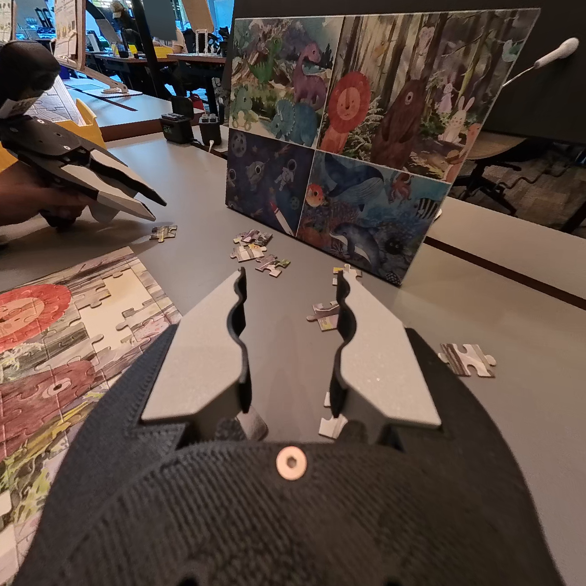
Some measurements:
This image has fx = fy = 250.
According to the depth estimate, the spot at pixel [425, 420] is 62 mm from the camera.
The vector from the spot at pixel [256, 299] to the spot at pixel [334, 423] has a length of 143 mm.
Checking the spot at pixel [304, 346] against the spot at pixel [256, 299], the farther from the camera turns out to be the spot at pixel [256, 299].
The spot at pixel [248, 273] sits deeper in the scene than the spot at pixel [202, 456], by 247 mm.
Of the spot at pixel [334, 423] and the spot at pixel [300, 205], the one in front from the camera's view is the spot at pixel [334, 423].
